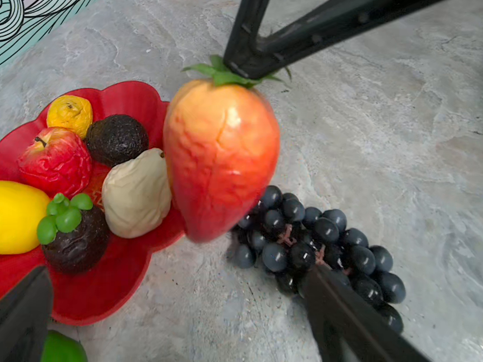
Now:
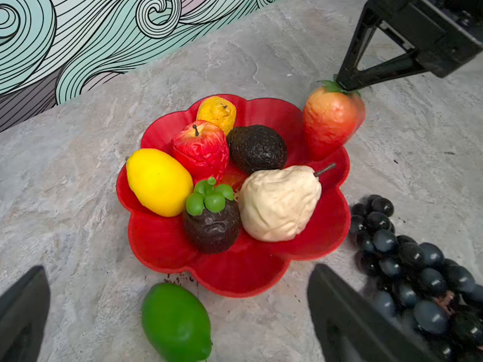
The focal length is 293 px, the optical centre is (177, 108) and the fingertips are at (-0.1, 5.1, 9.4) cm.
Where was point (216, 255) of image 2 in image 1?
[87, 273]
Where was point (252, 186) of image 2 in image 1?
[107, 186]
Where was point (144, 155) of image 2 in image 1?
out of view
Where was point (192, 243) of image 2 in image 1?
[59, 271]
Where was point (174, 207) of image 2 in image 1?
[30, 239]
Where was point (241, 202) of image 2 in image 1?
[103, 206]
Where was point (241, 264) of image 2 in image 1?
[116, 270]
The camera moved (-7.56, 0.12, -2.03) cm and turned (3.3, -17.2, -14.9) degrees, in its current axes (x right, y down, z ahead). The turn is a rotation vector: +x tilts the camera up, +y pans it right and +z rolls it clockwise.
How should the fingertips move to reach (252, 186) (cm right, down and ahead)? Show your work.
Match in image 1: (107, 186)
Lens distortion: small
Without the rotation = (107, 186) rotated by (-3.3, 17.2, 14.9) degrees = (176, 192)
Shift in x = 176 − 252 = -76 px
Pixels from centre = 176 − 177 = -1 px
Depth = (focal length × move right − pixels from centre × move ahead) / shift = (293 × (-7.56) − (-1) × (-2.03)) / (-76) = (-2215.08 − 2.03) / (-76) = -2217.11 / (-76) = 29.2 cm
Right of the camera ≈ 7.4 cm
Down from the camera ≈ 7.2 cm
From the fingertips = (right, down, depth) − fingertips = (7.4, 7.2, 29.2) − (-0.1, 5.1, 9.4) = (7.5, 2.1, 19.8) cm
Between the fingers? no
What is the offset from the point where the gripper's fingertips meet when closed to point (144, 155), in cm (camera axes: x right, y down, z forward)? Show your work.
Match in image 1: out of view, so can't triangulate
Depth by eye ≈ 32.4 cm
Right of the camera ≈ -3.7 cm
Down from the camera ≈ 4.8 cm
From the fingertips = (right, down, depth) − fingertips = (-3.7, 4.8, 32.4) − (-0.1, 5.1, 9.4) = (-3.6, -0.3, 23.0) cm
Between the fingers? no
